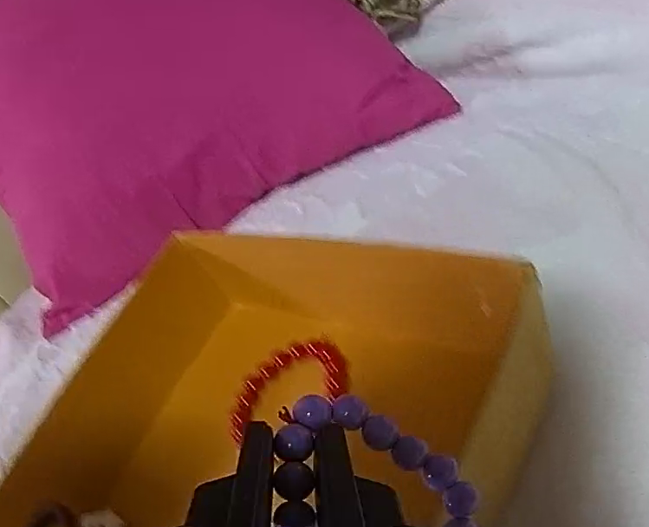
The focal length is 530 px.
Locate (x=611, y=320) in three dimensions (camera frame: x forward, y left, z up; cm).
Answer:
(20.9, -12.6, -2.3)

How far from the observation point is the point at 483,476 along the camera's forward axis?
142 mm

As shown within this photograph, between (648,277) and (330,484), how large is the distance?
0.20m

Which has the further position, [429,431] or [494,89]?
[494,89]

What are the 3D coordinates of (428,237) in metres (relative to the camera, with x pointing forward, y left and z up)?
(0.297, -0.059, 0.015)

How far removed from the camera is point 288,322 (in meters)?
0.28

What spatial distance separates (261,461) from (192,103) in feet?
1.08

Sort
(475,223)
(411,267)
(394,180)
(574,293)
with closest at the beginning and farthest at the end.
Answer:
(411,267), (574,293), (475,223), (394,180)

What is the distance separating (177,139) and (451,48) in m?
0.28

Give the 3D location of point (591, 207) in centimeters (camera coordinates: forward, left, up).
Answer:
(26.5, -14.6, 3.2)

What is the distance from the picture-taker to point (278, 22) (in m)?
0.40

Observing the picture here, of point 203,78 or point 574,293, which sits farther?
point 203,78

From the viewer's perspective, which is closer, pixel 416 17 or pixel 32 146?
pixel 32 146

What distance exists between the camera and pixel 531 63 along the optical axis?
428mm

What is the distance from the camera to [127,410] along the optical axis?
262mm

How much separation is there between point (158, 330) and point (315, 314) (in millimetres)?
86

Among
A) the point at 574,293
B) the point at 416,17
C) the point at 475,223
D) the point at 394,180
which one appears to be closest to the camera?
the point at 574,293

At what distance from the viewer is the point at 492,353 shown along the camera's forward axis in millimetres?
209

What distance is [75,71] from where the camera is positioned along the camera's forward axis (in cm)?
37.3

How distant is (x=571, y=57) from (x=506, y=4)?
8.5cm

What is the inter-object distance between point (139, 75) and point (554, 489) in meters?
0.38

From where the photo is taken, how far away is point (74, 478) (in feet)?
0.78

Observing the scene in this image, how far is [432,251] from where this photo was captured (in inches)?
6.98
